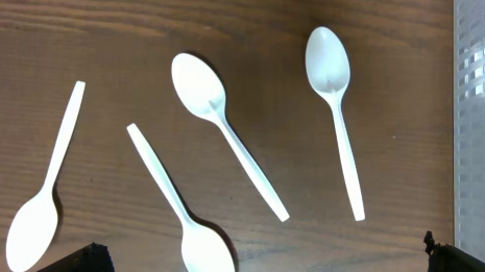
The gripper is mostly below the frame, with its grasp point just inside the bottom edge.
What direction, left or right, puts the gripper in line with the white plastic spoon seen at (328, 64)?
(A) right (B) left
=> A
